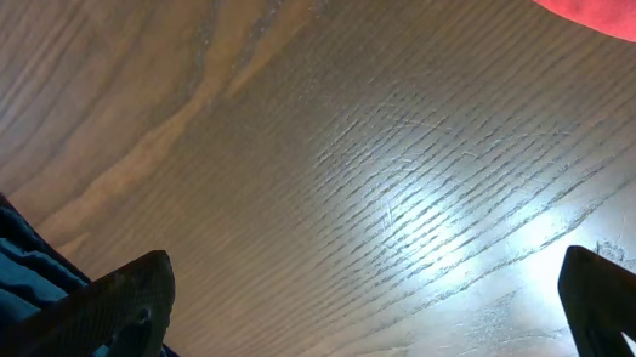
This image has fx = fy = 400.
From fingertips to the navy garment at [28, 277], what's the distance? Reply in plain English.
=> Around 292 millimeters to the navy garment at [28, 277].
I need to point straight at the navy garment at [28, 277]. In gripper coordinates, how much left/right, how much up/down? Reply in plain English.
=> It's 229 millimeters left and 127 millimeters down.
